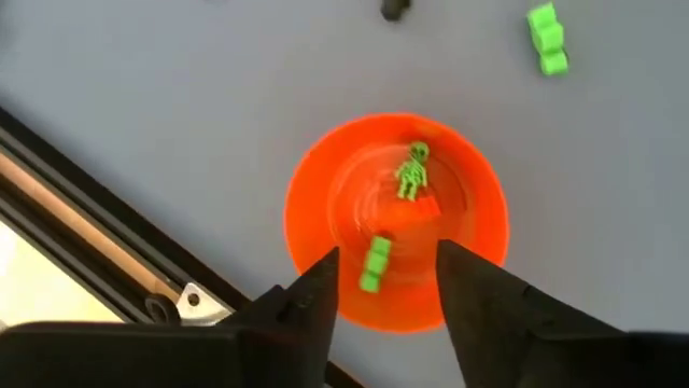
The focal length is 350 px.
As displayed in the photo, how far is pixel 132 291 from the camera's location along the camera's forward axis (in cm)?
27.4

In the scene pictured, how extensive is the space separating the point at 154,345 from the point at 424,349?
0.239m

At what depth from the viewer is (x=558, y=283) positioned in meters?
0.215

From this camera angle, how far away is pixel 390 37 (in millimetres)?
213

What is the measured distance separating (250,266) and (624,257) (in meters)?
0.245

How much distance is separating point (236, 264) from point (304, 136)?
0.112m

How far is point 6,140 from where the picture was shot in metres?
0.279

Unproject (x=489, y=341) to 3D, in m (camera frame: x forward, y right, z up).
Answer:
(0.072, 0.029, -0.030)

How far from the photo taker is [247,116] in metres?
0.243

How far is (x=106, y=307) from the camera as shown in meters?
0.287

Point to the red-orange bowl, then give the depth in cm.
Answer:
[313,205], 22.1 cm

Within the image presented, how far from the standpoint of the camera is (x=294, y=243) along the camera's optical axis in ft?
0.670

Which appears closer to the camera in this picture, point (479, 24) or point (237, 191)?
point (479, 24)

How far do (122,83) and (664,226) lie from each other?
0.372 m

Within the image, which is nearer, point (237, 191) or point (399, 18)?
point (399, 18)

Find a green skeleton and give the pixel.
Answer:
[411, 174]

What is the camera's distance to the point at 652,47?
0.603 ft

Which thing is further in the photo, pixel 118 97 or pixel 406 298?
pixel 118 97

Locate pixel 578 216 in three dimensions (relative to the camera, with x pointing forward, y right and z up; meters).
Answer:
(0.206, 0.137, -0.011)
